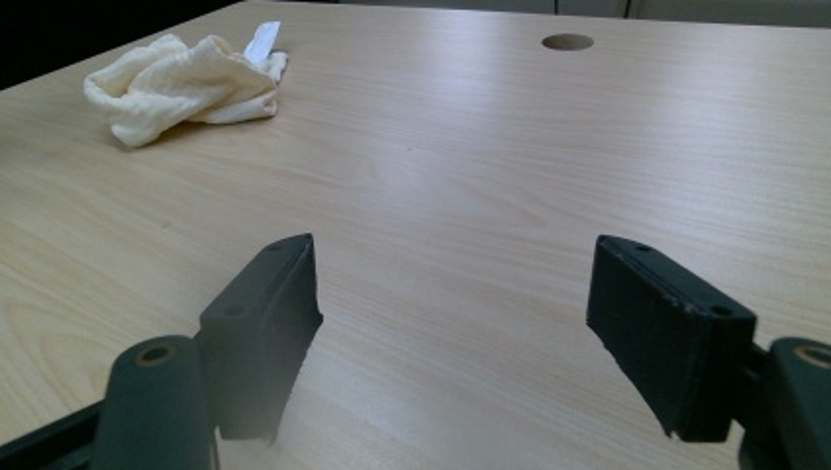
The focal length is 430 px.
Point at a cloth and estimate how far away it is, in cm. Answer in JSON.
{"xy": [171, 83], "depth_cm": 33.2}
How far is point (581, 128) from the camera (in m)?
0.295
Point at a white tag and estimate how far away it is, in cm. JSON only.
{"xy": [257, 47], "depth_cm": 45.4}
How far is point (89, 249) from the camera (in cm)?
24.7
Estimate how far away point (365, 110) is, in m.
0.350
